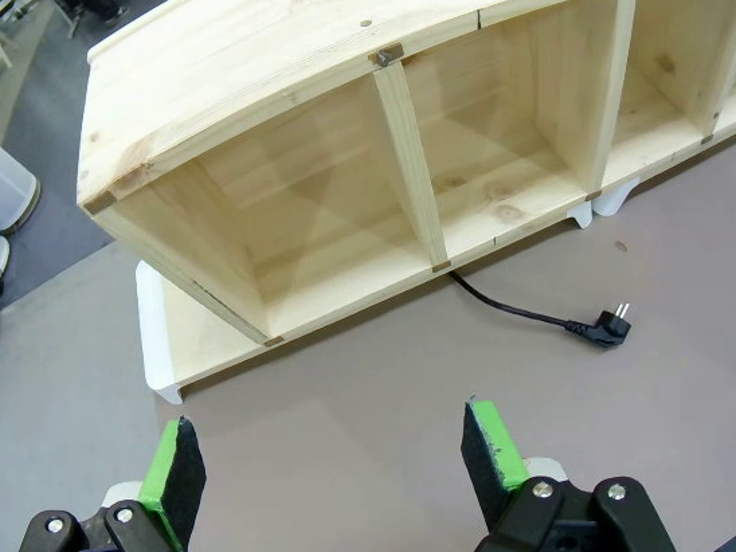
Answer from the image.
Which is the far one, the point at (42, 188) or the point at (71, 14)?
The point at (71, 14)

Compute the depth of the point at (104, 169) in camera coordinates. A rough figure will do.
0.3 m

The point at (277, 228) is less than 0.34 m from camera, true?
No

Find the distance between the point at (108, 254) and the camera. A rough figure will do.
2.0 m

Distance, the point at (71, 14) to the point at (108, 254)? A rough figure will do.
3.0 m

From where the camera sits, does the point at (47, 78) lie nearer than the point at (394, 65)?
No

